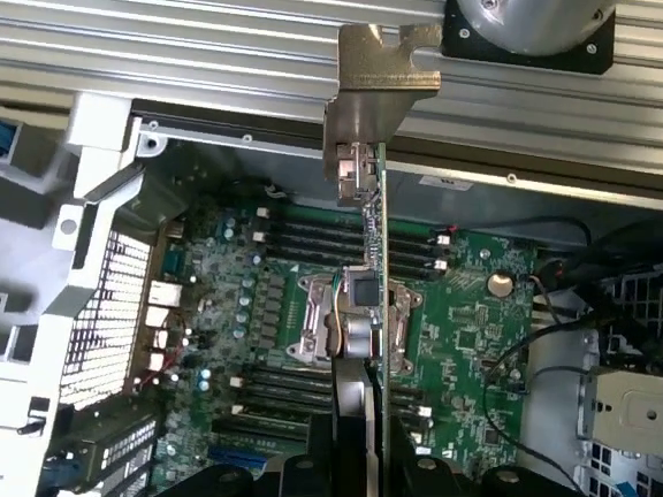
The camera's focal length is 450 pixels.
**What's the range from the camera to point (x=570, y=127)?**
42.3 cm

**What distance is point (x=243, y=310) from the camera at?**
36.9 cm

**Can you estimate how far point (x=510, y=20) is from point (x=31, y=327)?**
47.8 cm

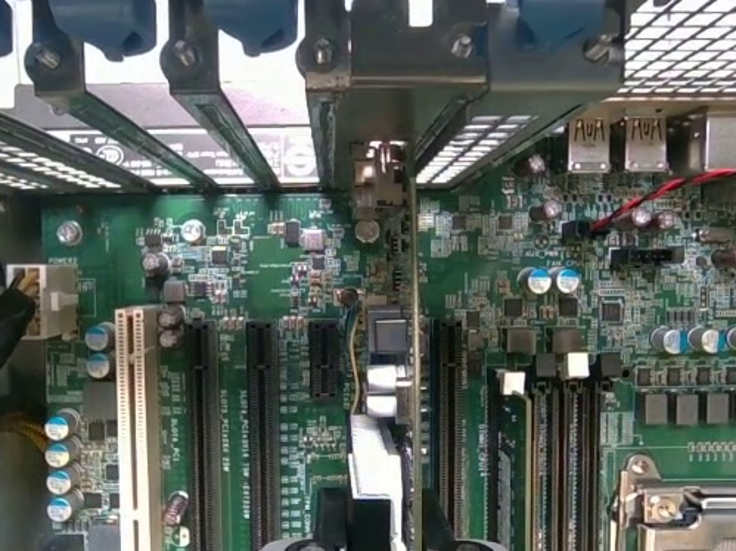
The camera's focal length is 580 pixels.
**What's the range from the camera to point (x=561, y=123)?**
11.2 cm

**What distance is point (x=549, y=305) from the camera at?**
20.1 cm

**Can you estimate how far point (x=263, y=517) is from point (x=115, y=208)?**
11.7 cm

